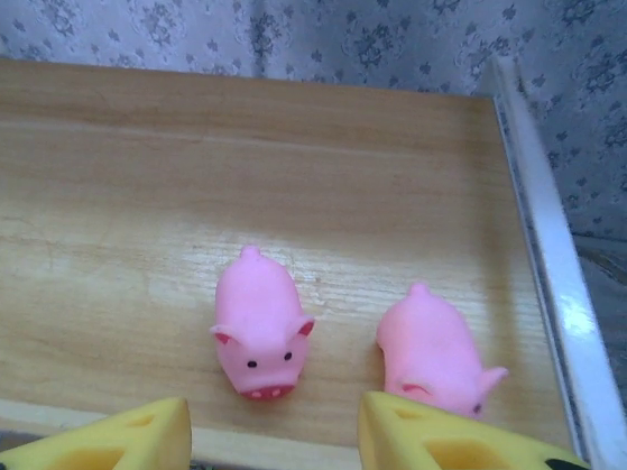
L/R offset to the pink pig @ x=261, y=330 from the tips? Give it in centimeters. Left: 0.3 centimeters
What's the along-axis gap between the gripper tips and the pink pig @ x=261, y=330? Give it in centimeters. 4.1 centimeters
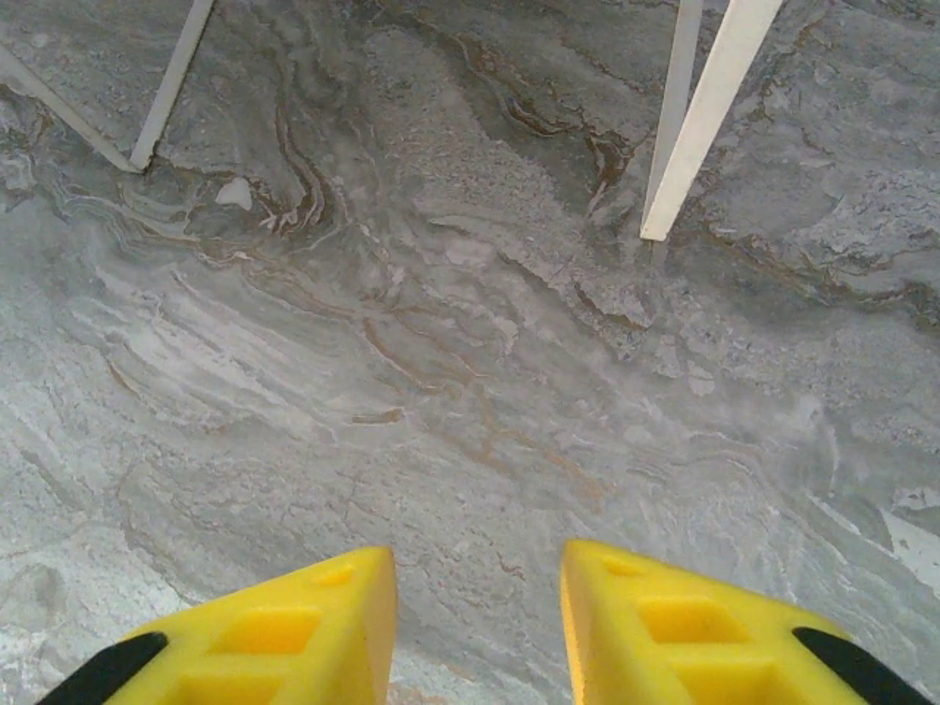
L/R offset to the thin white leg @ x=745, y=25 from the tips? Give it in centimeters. Right: 7.1 centimeters
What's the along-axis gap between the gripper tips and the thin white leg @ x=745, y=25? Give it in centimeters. 10.2 centimeters
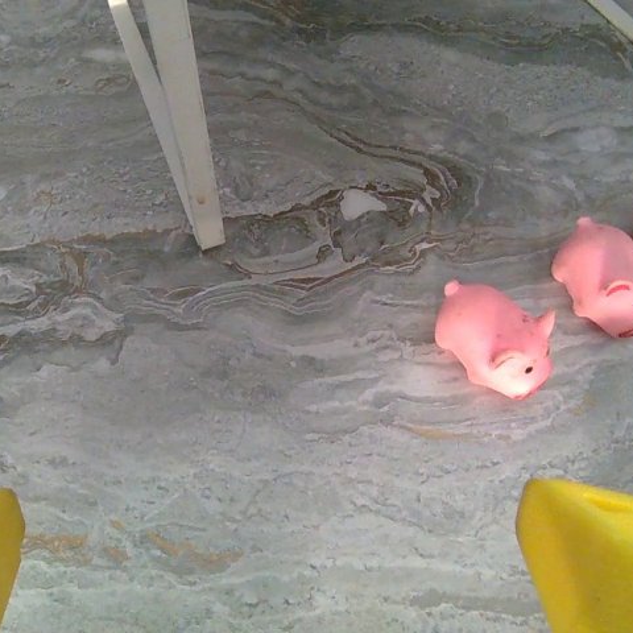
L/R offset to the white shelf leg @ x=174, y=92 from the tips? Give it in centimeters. Left: 3.0 centimeters
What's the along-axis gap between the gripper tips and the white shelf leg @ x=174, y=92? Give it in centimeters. 11.4 centimeters
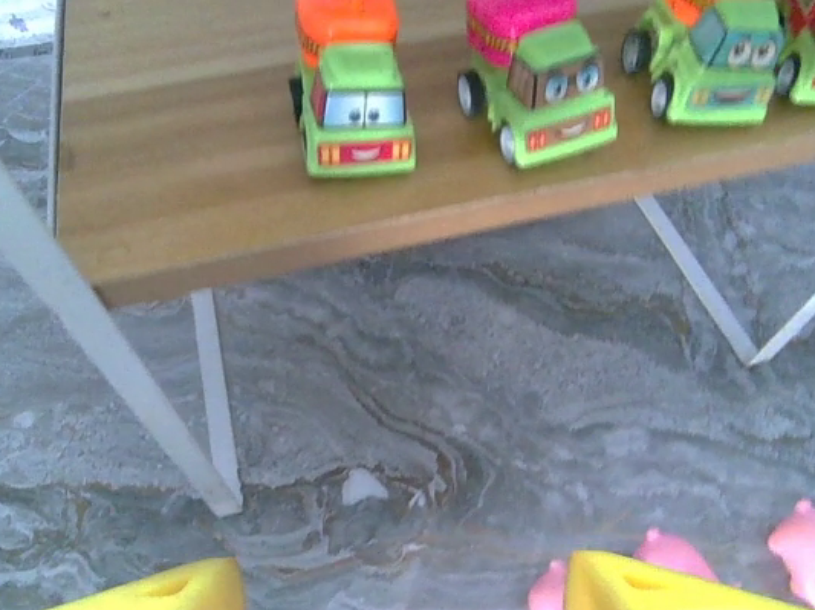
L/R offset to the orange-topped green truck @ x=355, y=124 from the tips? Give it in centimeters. Left: 1.1 centimeters
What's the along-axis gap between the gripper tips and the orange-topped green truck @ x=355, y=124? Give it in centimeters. 9.3 centimeters
